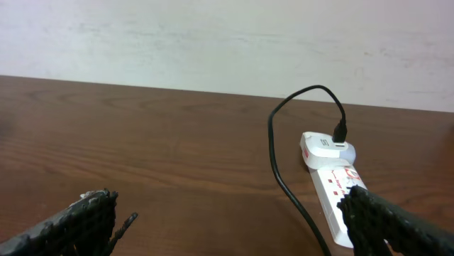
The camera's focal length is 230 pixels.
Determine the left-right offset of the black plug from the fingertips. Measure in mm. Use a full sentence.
The TCP must translate sideways to align with the black plug, by 166mm to the right.

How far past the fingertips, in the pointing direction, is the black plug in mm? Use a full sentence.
The along-axis distance from the fingertips to the black plug works out to 230mm.

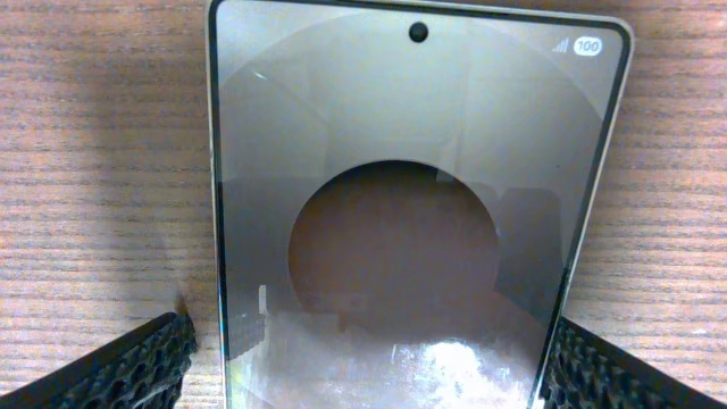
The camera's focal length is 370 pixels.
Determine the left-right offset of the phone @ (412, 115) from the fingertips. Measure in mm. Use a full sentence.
The TCP must translate sideways to align with the phone, by 11mm to the right.

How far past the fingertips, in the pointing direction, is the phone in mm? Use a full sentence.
The along-axis distance from the fingertips to the phone works out to 9mm.

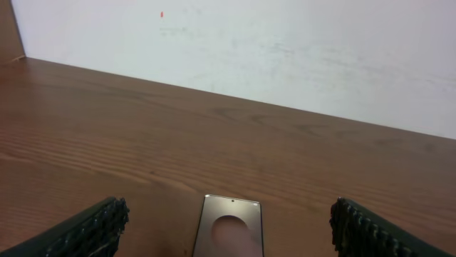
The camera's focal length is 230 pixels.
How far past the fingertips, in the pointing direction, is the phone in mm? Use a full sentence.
The along-axis distance from the fingertips to the phone works out to 127mm.

